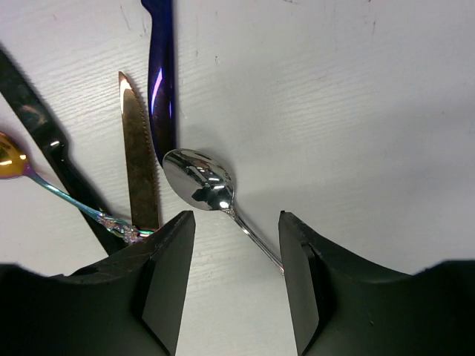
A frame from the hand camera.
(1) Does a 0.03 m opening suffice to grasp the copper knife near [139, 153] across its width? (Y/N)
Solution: Y
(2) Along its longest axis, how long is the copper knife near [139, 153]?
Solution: I'd say 0.092 m.
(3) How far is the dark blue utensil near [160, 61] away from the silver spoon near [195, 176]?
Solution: It comes to 0.073 m.
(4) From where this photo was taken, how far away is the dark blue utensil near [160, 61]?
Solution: Approximately 0.175 m.
